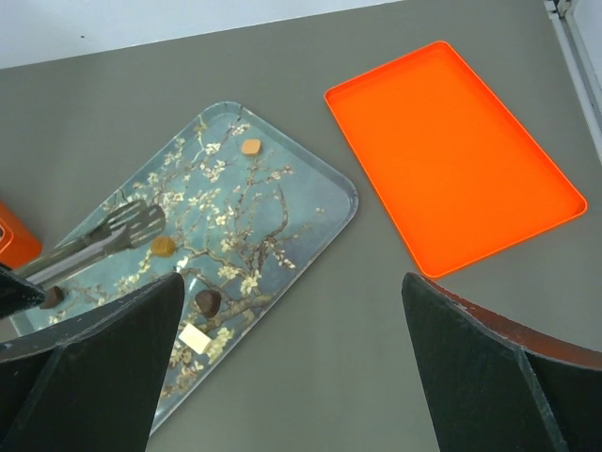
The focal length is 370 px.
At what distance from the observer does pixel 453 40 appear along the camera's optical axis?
22.04 inches

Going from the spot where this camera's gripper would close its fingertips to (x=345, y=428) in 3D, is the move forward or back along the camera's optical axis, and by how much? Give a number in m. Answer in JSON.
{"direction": "forward", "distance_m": 0.232}

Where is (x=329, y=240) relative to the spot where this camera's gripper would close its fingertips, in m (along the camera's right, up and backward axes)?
(0.039, 0.006, -0.310)

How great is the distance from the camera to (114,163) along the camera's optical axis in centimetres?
60.3

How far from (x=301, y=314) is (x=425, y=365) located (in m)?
0.323

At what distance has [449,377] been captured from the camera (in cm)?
10.4

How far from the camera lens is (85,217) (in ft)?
1.869

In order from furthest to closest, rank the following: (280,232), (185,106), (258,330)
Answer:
(185,106) > (280,232) > (258,330)

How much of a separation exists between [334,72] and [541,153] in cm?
31.8

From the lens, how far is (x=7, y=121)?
71.1 cm

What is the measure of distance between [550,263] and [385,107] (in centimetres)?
29.4

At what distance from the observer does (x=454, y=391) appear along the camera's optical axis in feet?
0.329

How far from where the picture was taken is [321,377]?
15.97 inches

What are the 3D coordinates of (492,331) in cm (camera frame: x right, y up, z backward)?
(4.5, -2.4, -8.6)

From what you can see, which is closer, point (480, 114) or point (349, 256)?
point (349, 256)

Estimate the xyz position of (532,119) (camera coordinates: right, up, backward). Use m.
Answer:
(0.305, 0.145, -0.479)

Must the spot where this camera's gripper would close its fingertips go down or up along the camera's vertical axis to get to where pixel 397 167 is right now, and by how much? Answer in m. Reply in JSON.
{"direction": "up", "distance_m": 0.103}

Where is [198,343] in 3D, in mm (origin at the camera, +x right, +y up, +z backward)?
(-121, -134, -431)

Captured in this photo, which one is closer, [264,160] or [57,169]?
[264,160]

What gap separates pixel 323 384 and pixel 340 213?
0.680 ft

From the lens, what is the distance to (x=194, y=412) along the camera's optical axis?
418mm

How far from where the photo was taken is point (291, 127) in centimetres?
55.6

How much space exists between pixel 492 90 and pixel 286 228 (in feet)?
1.132

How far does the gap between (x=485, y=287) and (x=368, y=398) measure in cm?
17.8

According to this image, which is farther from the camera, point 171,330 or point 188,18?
point 188,18

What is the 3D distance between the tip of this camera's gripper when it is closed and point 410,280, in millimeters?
46

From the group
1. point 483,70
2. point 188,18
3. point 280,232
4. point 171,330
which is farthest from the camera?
point 188,18
